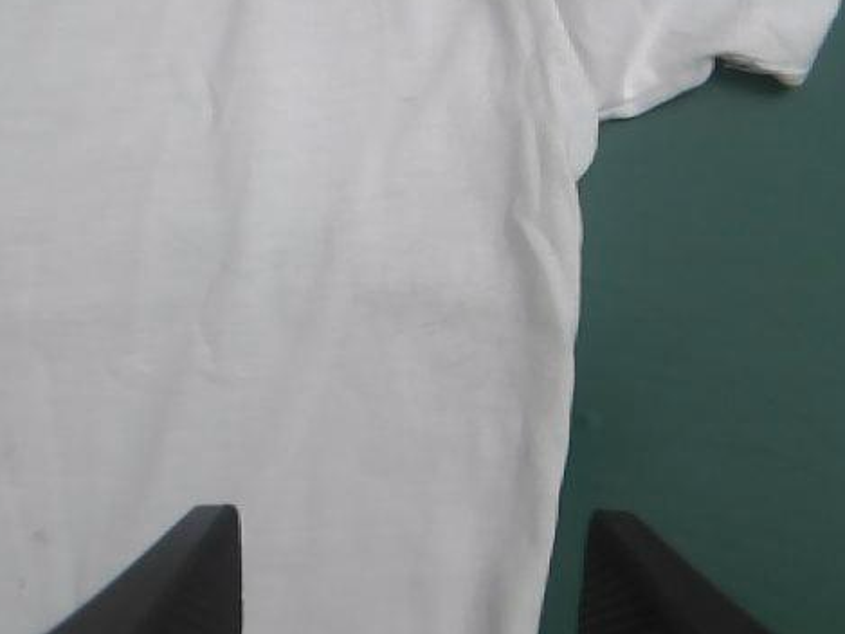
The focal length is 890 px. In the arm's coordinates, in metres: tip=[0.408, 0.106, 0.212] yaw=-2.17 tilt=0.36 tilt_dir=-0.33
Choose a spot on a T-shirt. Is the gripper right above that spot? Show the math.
T-shirt: pixel (186, 218)
Where the gripper would land: (448, 445)
Offset right in the image ≈ -0.076 m
Offset up in the image ≈ 0.062 m
Image right, in the arm's axes = (cos(yaw), sin(yaw)) = (cos(-2.17), sin(-2.17)) = (-0.564, -0.826)
Image up, in the arm's axes = (-sin(yaw), cos(yaw)) = (0.826, -0.564)
Move = offset right × image right + offset up × image up = -0.076 × (-0.564, -0.826) + 0.062 × (0.826, -0.564) = (0.094, 0.028) m
Target = tip + move = (0.408, 0.106) + (0.094, 0.028) = (0.502, 0.134) m
Distance to move = √(0.094² + 0.028²) = 0.098 m
Lined up (within 0.02 m)? 0.098 ≥ 0.02, so no
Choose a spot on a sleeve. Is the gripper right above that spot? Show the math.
Sleeve: pixel (710, 20)
Where the gripper would land: (448, 445)
Offset right in the image ≈ 0.068 m
Offset up in the image ≈ 0.118 m
Image right, in the arm's axes = (cos(yaw), sin(yaw)) = (cos(-2.17), sin(-2.17)) = (-0.564, -0.826)
Image up, in the arm's axes = (-sin(yaw), cos(yaw)) = (0.826, -0.564)
Move = offset right × image right + offset up × image up = 0.068 × (-0.564, -0.826) + 0.118 × (0.826, -0.564) = (0.059, -0.123) m
Target = tip + move = (0.408, 0.106) + (0.059, -0.123) = (0.467, -0.017) m
Distance to move = √(0.059² + (-0.123)²) = 0.136 m
Lined up (within 0.02 m)? 0.136 ≥ 0.02, so no
